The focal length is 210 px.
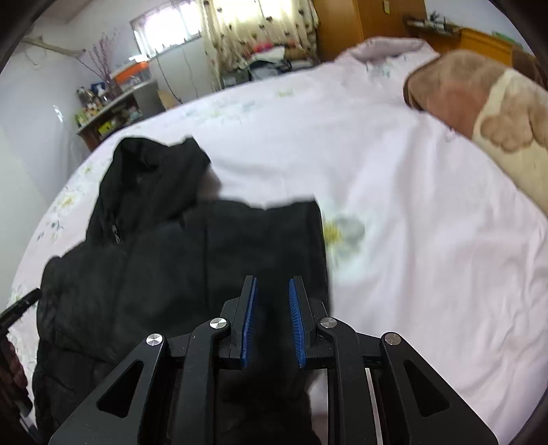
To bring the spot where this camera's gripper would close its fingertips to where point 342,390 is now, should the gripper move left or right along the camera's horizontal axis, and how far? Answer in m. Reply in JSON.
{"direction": "right", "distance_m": 0.018}

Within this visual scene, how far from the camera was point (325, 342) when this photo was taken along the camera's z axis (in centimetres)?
6.7

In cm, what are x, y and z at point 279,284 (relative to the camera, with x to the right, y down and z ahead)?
(0.5, 3.7, 14.2)

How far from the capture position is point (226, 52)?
3.986ft

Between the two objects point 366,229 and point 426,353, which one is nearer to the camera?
point 426,353

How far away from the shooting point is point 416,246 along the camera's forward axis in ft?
0.600

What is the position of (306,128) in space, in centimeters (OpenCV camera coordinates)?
(6.8, -20.4, 38.4)

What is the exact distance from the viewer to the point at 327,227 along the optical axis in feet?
0.761

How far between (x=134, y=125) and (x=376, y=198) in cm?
125.9

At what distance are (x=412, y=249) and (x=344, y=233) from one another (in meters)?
0.078

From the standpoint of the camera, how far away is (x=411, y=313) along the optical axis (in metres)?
0.145

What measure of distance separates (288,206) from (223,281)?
80 mm

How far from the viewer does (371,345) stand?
0.064m

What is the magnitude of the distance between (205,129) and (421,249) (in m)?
0.566

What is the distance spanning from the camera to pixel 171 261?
156mm

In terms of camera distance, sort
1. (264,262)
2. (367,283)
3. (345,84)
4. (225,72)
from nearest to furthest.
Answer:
(264,262), (367,283), (345,84), (225,72)

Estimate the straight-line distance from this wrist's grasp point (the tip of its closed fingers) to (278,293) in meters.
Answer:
0.012

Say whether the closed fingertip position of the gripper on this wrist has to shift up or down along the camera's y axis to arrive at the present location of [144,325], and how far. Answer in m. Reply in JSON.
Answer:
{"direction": "down", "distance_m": 0.040}

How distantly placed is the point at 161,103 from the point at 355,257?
195.8cm

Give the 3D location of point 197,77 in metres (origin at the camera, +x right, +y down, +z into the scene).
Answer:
(-0.647, -1.329, 1.404)

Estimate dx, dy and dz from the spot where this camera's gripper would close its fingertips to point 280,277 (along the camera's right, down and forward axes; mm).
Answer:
(5, -4, 15)

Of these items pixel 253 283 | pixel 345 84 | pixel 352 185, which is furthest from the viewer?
pixel 345 84

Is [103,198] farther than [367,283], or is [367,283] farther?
[103,198]

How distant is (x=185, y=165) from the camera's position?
263 millimetres

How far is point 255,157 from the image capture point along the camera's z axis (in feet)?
1.152

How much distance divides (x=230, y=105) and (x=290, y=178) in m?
0.510

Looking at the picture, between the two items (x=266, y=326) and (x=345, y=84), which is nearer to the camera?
(x=266, y=326)
